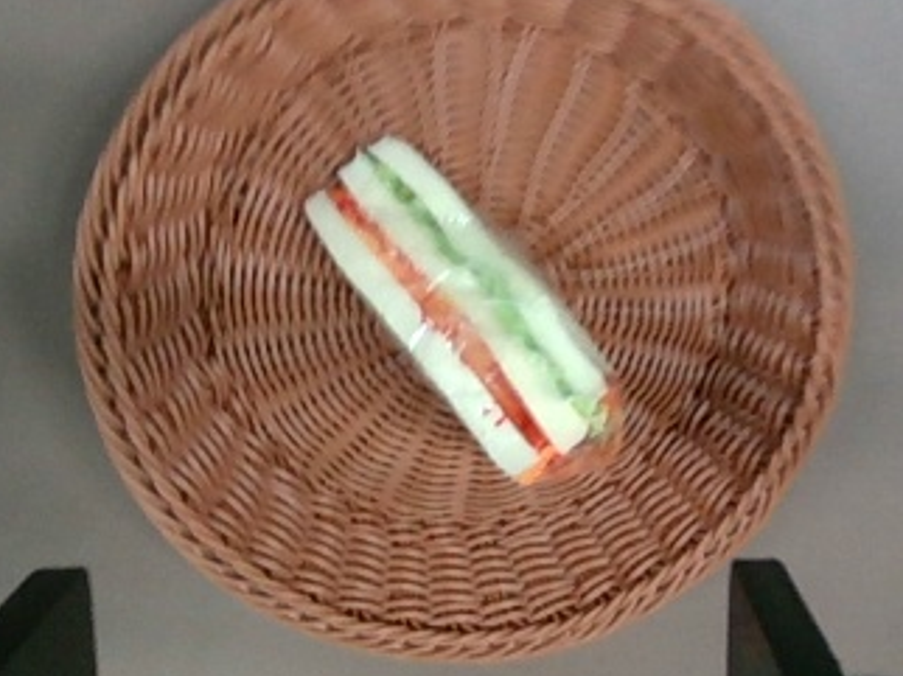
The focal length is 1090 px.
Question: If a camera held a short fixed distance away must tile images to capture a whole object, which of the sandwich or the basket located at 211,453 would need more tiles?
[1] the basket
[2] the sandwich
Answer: [1] the basket

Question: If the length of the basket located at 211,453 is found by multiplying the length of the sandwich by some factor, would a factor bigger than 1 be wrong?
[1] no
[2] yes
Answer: [1] no

